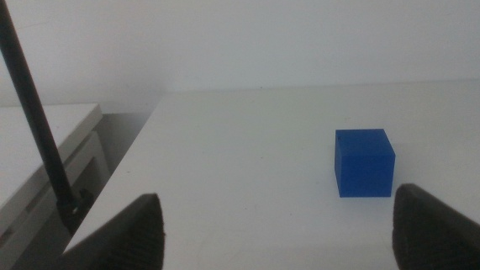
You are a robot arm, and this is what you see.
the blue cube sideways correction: Right 8.8 cm
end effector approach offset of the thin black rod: 29.7 cm
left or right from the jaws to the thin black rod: Left
